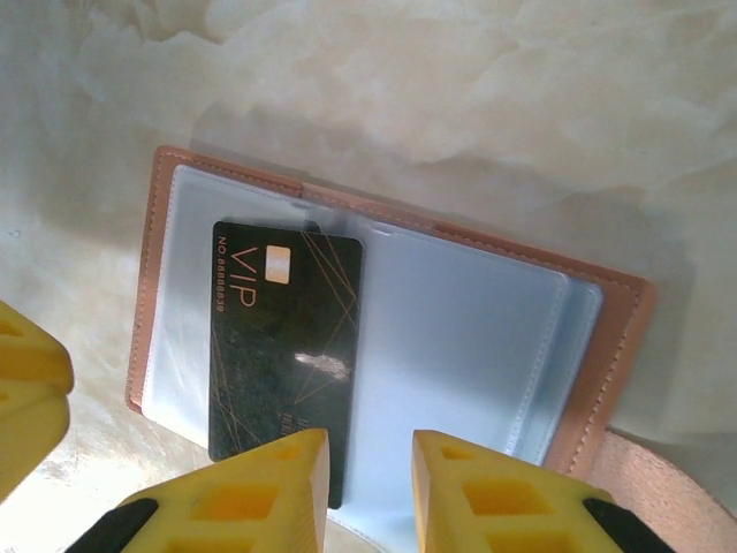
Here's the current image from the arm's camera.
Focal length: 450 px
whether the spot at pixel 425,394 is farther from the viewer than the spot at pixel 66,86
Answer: no
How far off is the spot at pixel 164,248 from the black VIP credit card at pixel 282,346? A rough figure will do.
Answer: 6 cm
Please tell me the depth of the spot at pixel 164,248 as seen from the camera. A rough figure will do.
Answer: 16 cm
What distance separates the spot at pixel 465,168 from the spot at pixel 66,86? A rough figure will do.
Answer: 16 cm
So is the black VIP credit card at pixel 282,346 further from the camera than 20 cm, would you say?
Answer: no
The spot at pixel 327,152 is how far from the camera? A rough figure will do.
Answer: 14 cm
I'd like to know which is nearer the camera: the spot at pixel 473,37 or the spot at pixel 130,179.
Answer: the spot at pixel 473,37
